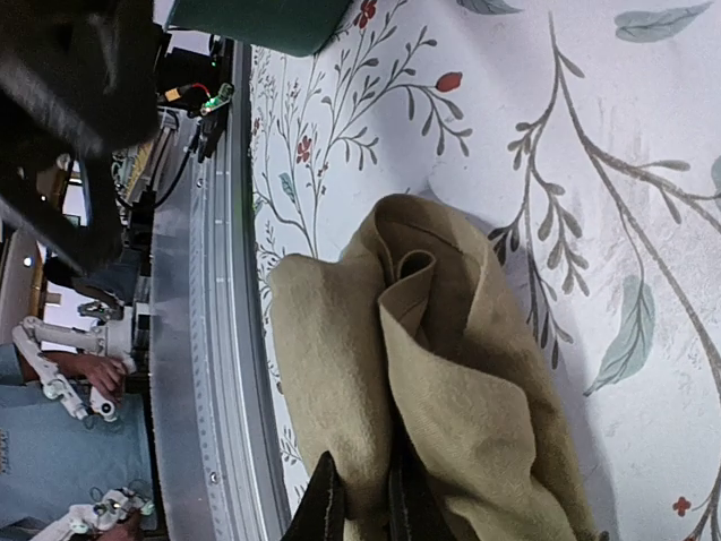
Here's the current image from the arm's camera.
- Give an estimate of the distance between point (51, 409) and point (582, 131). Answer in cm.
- Around 110.7 cm.
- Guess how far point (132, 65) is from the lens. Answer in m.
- The depth is 0.065 m.
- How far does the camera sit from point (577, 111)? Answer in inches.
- Estimated at 3.0 in.
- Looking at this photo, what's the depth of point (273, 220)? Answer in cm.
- Its depth is about 21.0 cm.
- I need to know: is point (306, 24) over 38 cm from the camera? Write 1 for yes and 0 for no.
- 0
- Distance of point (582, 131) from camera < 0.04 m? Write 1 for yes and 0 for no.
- 0
